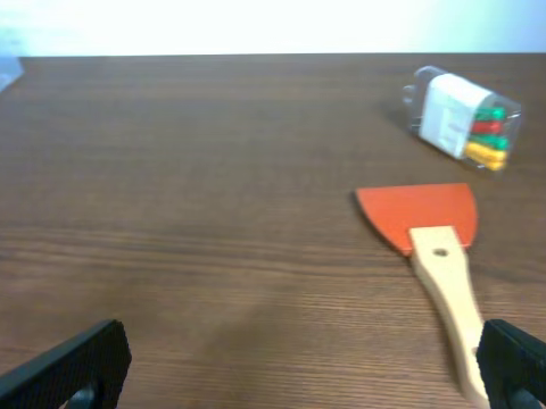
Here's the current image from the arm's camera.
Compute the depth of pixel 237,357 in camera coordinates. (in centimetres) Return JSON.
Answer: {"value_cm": 23.6}
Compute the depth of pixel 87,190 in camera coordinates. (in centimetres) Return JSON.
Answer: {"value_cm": 37.0}
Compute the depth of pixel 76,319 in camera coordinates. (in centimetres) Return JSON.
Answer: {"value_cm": 26.6}
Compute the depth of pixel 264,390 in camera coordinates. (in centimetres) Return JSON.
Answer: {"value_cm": 21.9}
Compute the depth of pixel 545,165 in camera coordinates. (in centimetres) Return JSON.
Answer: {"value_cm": 34.4}
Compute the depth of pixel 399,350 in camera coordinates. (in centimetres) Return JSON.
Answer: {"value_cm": 22.8}
